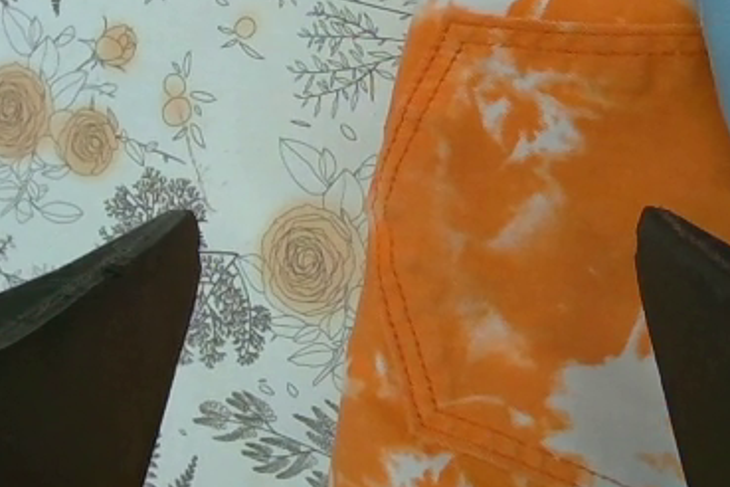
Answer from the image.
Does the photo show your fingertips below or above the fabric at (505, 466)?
above
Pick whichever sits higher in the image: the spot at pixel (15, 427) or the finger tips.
the finger tips
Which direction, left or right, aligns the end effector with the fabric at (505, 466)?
right
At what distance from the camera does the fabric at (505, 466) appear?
approx. 21.8 cm
